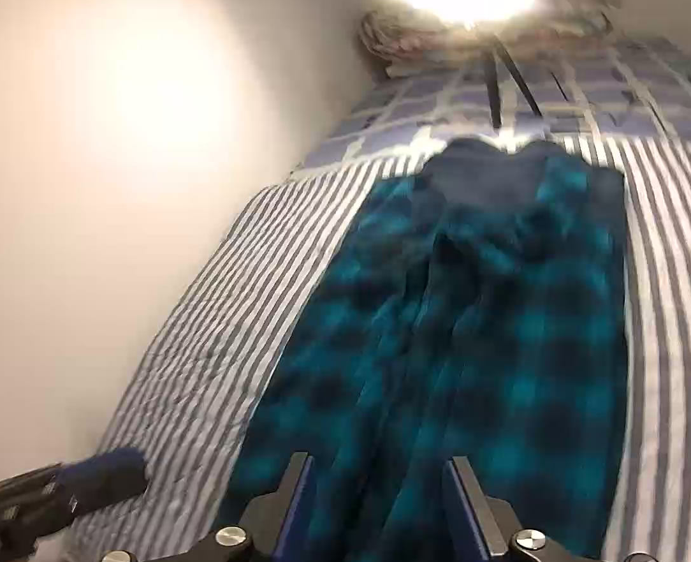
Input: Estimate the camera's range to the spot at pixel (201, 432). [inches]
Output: 15 in
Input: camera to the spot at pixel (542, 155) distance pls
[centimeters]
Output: 43 cm
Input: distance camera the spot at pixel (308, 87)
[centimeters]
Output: 97 cm
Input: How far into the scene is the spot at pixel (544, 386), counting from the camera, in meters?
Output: 0.23 m
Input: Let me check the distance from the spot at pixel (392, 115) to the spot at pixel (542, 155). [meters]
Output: 0.52 m
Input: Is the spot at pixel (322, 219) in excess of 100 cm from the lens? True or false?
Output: false
